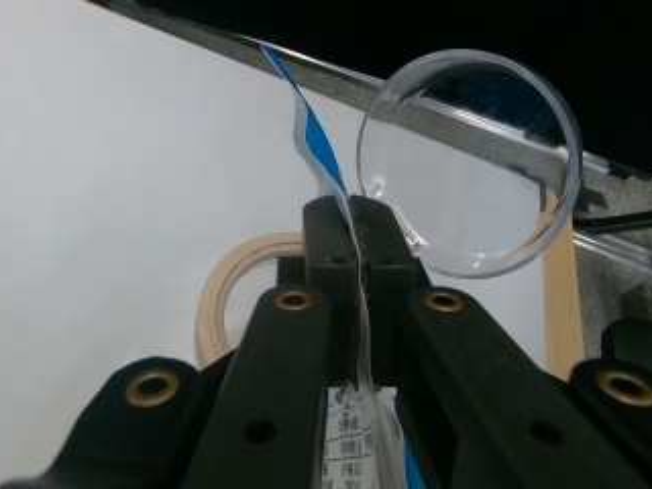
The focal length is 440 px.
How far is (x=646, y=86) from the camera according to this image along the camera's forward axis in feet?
3.387

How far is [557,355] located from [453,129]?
8.63 inches

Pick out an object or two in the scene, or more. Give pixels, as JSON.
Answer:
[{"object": "clear round container", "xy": [473, 161]}, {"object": "wooden ring", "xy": [223, 296]}]

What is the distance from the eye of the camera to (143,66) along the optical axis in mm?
358

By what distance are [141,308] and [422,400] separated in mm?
212

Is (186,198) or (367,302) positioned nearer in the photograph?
(367,302)

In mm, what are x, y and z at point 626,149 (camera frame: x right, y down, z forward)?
(819, -258, 1220)

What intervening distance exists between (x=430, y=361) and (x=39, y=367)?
22.4 centimetres

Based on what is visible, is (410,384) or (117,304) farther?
(117,304)

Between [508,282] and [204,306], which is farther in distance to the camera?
[508,282]

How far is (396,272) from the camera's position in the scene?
0.092m

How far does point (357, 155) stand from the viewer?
0.177 meters

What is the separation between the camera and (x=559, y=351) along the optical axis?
1.025 ft

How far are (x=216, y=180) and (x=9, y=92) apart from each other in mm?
162

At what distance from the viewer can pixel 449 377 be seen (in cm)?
6.3

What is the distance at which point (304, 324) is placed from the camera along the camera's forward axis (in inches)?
2.90

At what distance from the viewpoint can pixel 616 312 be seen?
126.0 centimetres

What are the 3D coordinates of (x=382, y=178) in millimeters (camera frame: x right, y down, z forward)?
(22, -27, 179)
